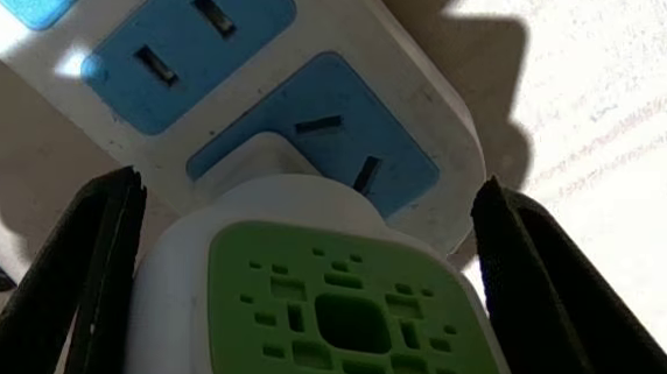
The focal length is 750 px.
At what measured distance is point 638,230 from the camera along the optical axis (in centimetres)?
19.3

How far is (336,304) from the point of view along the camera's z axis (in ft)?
0.299

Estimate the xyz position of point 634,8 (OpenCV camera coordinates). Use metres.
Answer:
(0.061, -0.036, 0.165)

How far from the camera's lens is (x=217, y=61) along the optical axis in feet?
0.422

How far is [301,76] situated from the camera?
13.2 cm

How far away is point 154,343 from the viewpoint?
0.082m

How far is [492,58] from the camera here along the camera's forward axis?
16.5 cm

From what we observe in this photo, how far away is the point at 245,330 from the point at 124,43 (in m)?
0.064

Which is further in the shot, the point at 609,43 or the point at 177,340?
the point at 609,43

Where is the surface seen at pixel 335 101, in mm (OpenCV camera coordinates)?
(0, -15, 134)

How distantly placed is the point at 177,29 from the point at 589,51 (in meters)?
0.090

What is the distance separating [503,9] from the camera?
160 millimetres

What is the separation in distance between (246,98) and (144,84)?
1.8 cm

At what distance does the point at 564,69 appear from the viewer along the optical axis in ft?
0.554

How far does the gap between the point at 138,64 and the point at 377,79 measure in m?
0.042

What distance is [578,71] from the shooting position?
0.170 meters

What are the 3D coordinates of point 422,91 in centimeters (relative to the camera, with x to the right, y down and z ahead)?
(1.5, -1.7, 13.7)

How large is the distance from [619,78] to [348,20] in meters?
0.072
